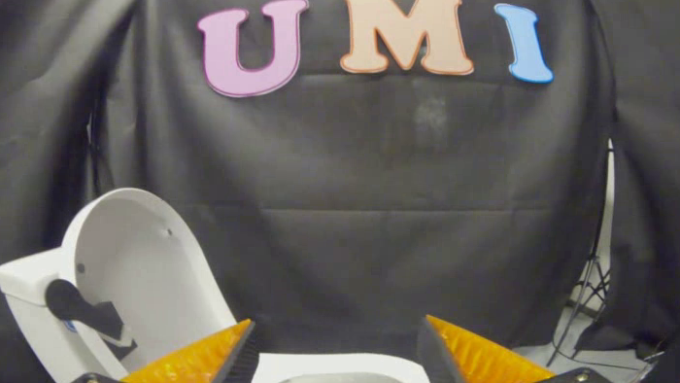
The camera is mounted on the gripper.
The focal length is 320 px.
Q: Between the spot at pixel x=372, y=147 and the spot at pixel x=393, y=134, what's the distance?
[1] 2.9 centimeters [2] 6.4 centimeters
A: 2
Q: what is distance between the spot at pixel x=533, y=295 and the spot at pixel x=591, y=168
[1] 27.8 centimeters [2] 48.3 centimeters
A: 2
Q: Need depth of the spot at pixel x=372, y=147 from the camera.
[1] 36.5 centimeters [2] 75.5 centimeters [3] 156.2 centimeters
A: 2
